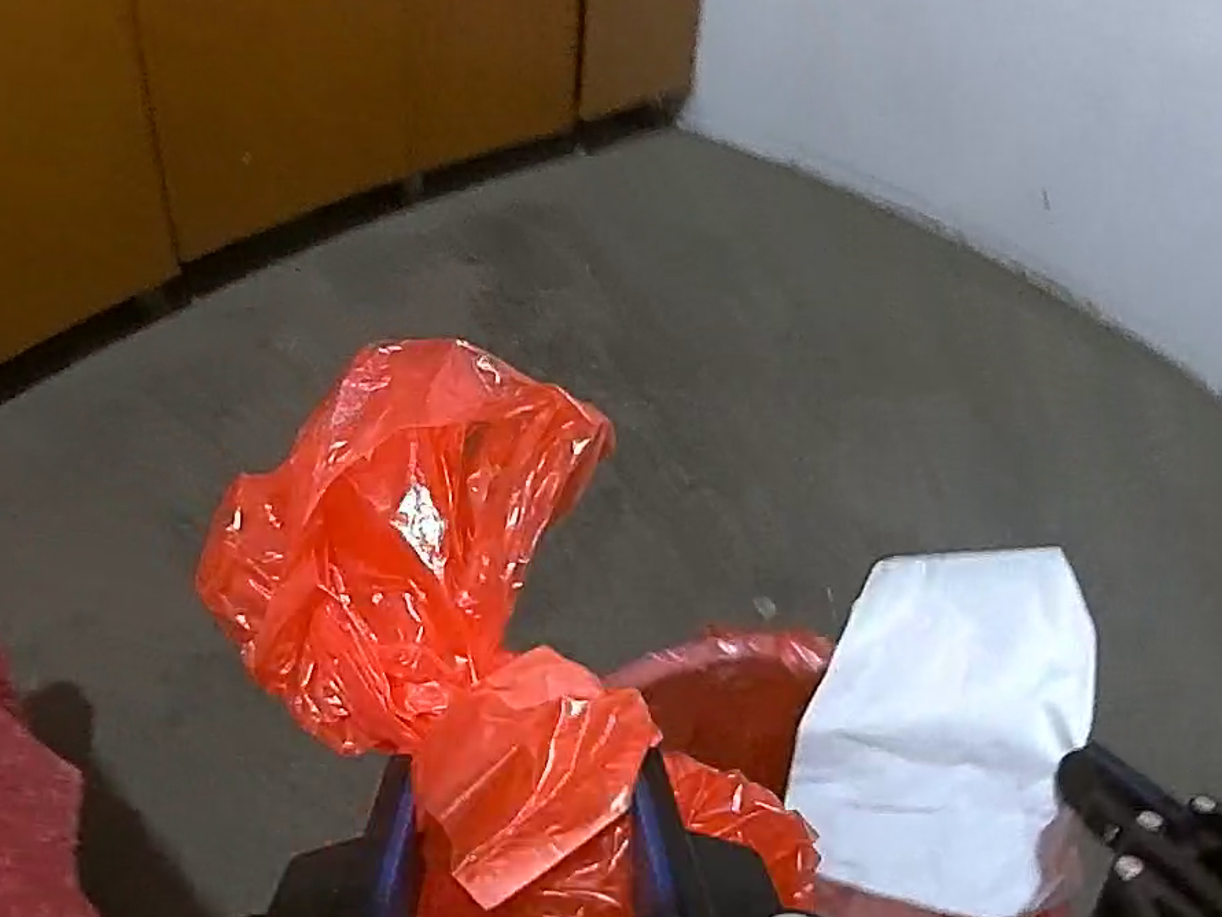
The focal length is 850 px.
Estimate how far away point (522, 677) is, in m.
0.12
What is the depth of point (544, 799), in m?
0.11
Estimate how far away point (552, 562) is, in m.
0.82
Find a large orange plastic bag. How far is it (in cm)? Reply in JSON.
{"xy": [360, 574], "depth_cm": 13.3}
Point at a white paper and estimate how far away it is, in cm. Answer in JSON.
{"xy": [946, 711], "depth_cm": 23.7}
